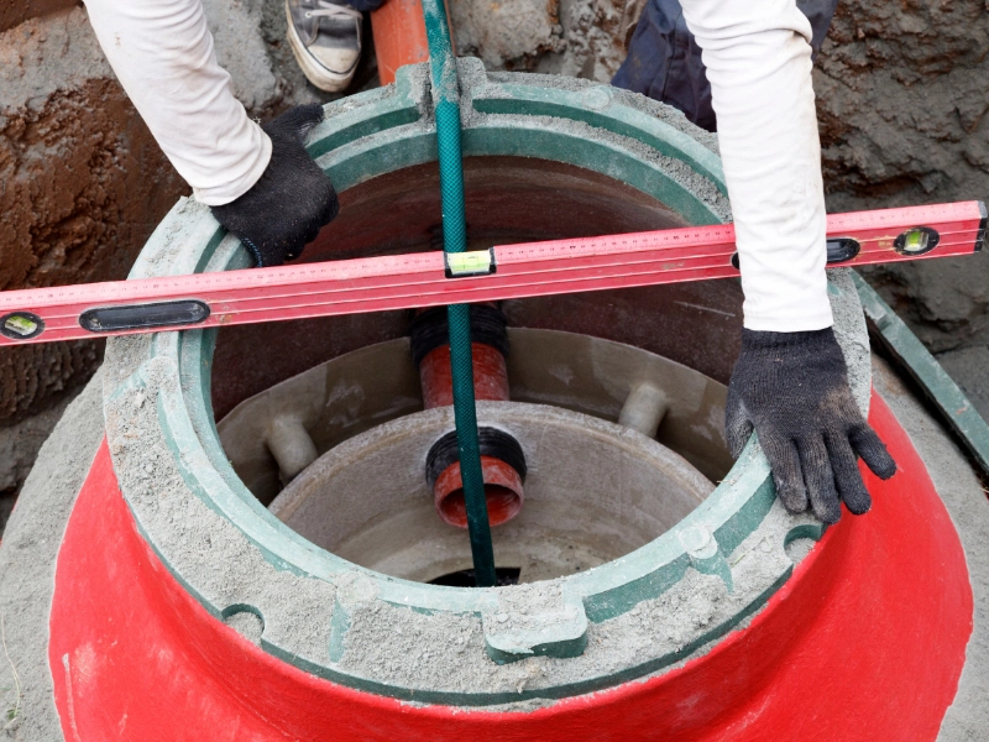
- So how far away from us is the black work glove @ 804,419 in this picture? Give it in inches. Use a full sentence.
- The black work glove @ 804,419 lies at roughly 61.0 in from the camera.
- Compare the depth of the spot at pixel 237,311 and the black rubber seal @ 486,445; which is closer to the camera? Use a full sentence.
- Of the spot at pixel 237,311 and the black rubber seal @ 486,445, the camera is closer to the spot at pixel 237,311.
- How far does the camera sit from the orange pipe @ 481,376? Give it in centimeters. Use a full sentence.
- The orange pipe @ 481,376 lies at roughly 218.5 cm from the camera.
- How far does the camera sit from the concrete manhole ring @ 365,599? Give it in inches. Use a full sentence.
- The camera is separated from the concrete manhole ring @ 365,599 by 55.8 in.
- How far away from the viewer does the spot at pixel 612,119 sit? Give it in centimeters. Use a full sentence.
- The spot at pixel 612,119 lies at roughly 178.8 cm from the camera.
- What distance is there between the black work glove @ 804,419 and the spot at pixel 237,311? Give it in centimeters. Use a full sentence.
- Taking depth into account, the black work glove @ 804,419 and the spot at pixel 237,311 are 60.6 cm apart.
